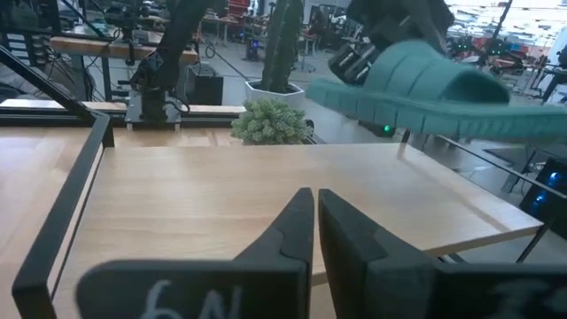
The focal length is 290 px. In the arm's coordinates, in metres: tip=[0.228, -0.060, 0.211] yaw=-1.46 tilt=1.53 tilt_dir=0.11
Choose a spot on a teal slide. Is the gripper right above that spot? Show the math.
Teal slide: at (426, 94)
Where the gripper would land: below the image
Offset right in the image ≈ 0.097 m
Offset up in the image ≈ 0.134 m
Image right, in the arm's axes = (cos(yaw), sin(yaw)) = (cos(-1.46), sin(-1.46)) = (0.111, -0.994)
Image up, in the arm's axes = (-sin(yaw), cos(yaw)) = (0.994, 0.111)
Move = offset right × image right + offset up × image up = 0.097 × (0.111, -0.994) + 0.134 × (0.994, 0.111) = (0.144, -0.082) m
New position = tip + move = (0.228, -0.060) + (0.144, -0.082) = (0.372, -0.142) m
Length of the move = √(0.144² + (-0.082)²) = 0.166 m
Lined up (within 0.02 m)? 0.166 ≥ 0.02, so no
